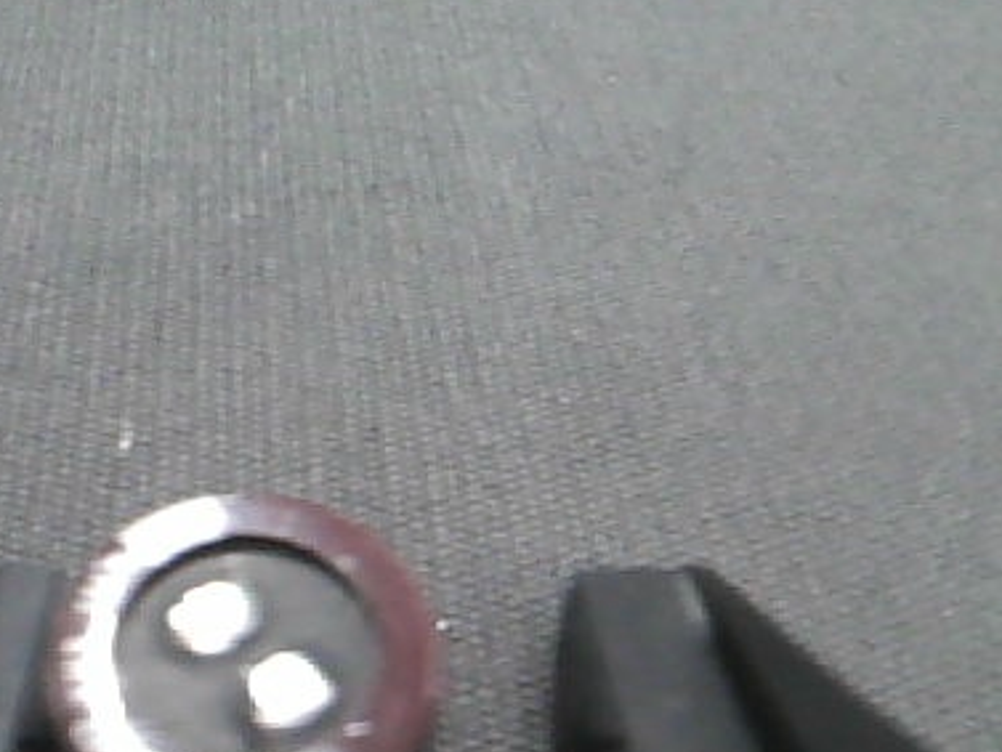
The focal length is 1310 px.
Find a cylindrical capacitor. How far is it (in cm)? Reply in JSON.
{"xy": [243, 670], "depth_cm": 8.4}
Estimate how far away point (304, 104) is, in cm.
22.5
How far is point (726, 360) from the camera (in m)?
0.19
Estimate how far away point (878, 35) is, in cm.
21.7
